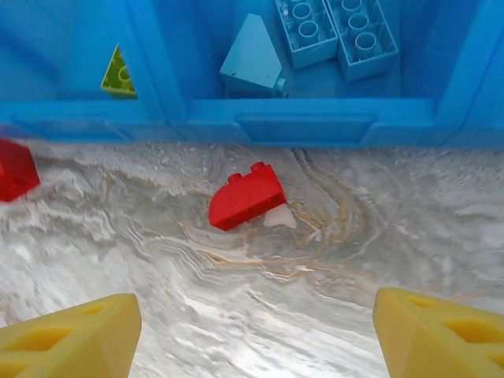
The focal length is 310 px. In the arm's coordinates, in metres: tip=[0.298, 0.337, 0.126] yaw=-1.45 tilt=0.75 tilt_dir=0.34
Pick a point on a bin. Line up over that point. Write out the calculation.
Bin: pixel (303, 126)
Spot straight below the gripper: (291, 291)
Error right in the image ≈ 0.016 m
Error up in the image ≈ 0.088 m
Image right, in the arm's axes = (cos(yaw), sin(yaw)) = (cos(-1.45), sin(-1.45)) = (0.121, -0.993)
Image up, in the arm's axes = (-sin(yaw), cos(yaw)) = (0.993, 0.121)
Move = error right × image right + error up × image up = 0.016 × (0.121, -0.993) + 0.088 × (0.993, 0.121) = (0.089, -0.005) m
New position = tip + move = (0.298, 0.337) + (0.089, -0.005) = (0.387, 0.332) m
Length of the move = √(0.089² + (-0.005)²) = 0.089 m
Lined up to begin with (within 0.02 m)? 0.089 ≥ 0.02, so no
